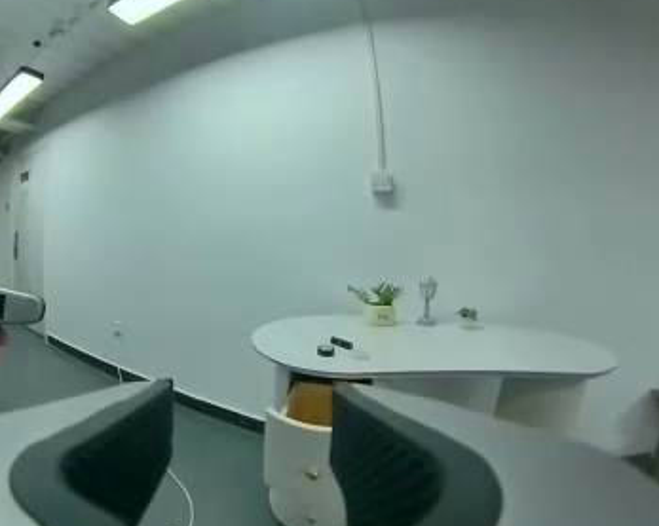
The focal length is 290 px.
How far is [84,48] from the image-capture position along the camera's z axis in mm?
1398

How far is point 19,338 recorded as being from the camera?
1761 mm

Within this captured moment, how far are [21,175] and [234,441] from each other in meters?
3.80

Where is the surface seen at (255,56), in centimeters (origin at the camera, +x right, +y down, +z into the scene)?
(-36.5, -118.9, 137.4)

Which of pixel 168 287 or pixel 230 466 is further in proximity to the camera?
pixel 168 287

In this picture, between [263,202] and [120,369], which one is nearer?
[263,202]

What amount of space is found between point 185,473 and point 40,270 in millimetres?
2642

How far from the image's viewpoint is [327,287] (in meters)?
1.37

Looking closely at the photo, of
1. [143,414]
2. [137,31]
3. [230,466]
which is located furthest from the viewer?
[137,31]

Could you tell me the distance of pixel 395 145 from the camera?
4.156ft

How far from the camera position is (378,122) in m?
1.27

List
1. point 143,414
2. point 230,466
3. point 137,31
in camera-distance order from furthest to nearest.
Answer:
1. point 137,31
2. point 230,466
3. point 143,414

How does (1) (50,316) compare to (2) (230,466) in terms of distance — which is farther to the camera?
(1) (50,316)

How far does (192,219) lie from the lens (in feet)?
4.98

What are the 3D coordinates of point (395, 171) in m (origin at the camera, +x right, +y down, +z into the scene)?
(0.306, -0.400, 1.276)

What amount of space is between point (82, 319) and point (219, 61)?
7.649 feet

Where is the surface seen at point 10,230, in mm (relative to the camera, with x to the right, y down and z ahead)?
(-3953, -362, 2184)

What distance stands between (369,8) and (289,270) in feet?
4.73

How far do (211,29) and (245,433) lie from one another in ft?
8.37

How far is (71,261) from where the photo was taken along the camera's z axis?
72.62 inches

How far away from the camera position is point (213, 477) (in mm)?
1112

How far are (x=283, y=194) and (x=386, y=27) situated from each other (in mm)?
1014

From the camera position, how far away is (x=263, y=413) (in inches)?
58.63
